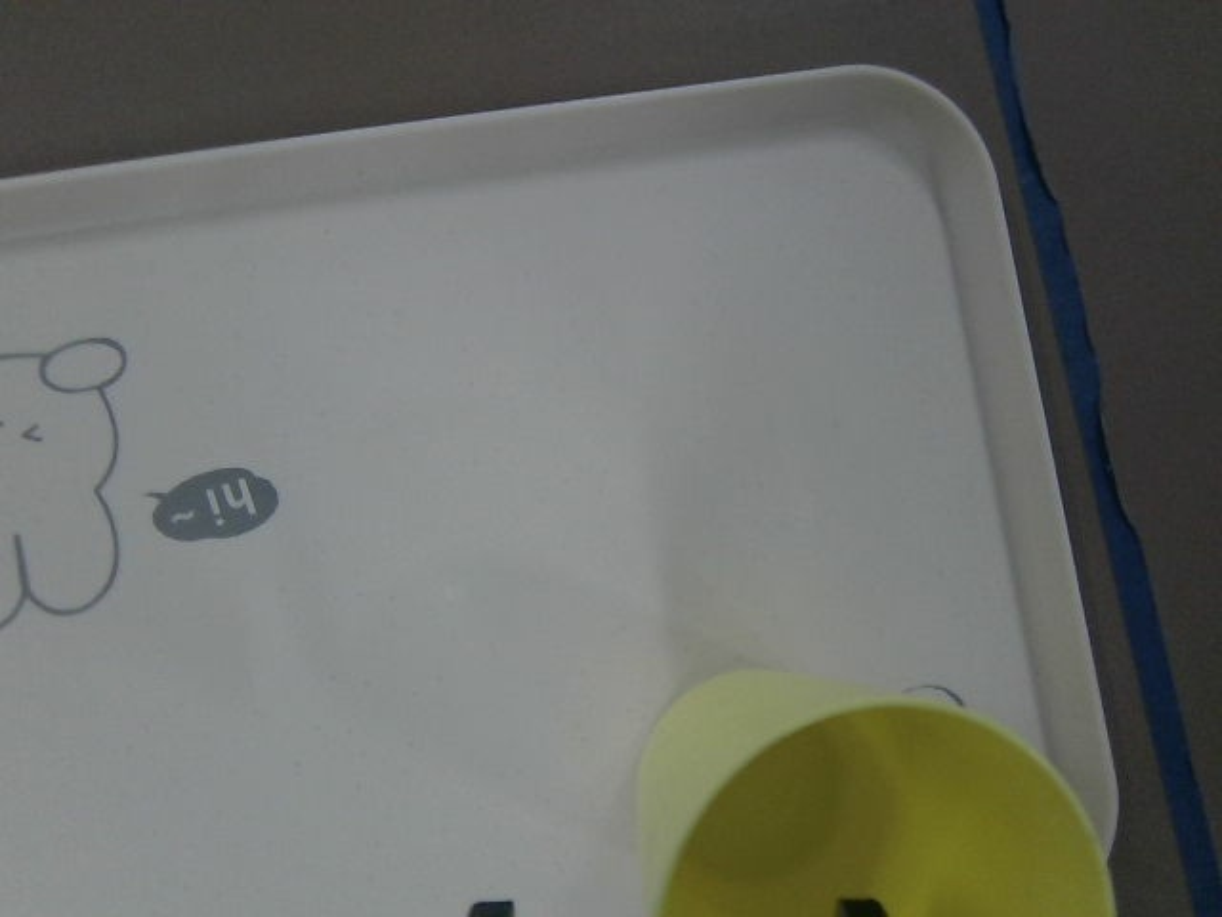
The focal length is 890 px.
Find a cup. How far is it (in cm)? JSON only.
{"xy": [799, 793], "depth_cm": 21.8}
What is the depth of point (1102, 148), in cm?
24.2
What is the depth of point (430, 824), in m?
0.212
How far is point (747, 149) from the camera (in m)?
0.230
